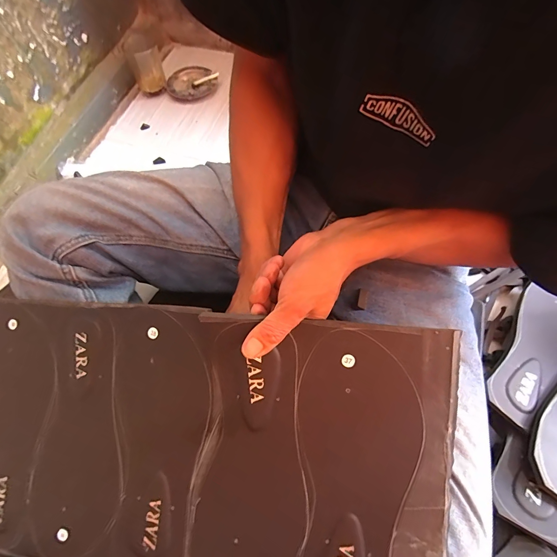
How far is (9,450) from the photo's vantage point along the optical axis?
0.334m

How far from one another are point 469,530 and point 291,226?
1.124 ft

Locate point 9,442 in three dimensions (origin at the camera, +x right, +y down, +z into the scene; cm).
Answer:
(-27.9, 17.0, 33.4)

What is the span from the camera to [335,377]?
26.8 centimetres

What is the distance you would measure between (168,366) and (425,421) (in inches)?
8.94

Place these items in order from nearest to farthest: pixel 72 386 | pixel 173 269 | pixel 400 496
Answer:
pixel 400 496, pixel 72 386, pixel 173 269

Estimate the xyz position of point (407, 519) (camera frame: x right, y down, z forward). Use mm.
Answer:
(104, 194, 260)

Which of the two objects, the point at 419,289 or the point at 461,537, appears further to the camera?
the point at 419,289

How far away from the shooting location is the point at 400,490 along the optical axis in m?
0.260

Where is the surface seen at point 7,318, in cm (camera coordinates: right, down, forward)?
(-28.8, 4.3, 34.4)

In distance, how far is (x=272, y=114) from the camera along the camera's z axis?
318 millimetres

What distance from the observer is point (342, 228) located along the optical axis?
0.927 feet

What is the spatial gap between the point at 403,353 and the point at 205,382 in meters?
0.174

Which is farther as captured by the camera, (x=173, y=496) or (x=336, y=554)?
(x=173, y=496)

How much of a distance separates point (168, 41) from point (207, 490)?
1.018 metres

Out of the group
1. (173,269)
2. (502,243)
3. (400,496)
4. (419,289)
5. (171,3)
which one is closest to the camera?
(400,496)

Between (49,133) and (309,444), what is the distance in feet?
2.428

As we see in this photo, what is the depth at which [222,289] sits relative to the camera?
439 mm

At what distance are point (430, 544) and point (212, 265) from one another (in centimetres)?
34.4

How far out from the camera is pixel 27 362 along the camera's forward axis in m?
0.337

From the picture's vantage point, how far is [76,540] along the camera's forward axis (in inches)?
12.29

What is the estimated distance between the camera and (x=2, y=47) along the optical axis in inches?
20.93

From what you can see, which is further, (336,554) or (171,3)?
(171,3)
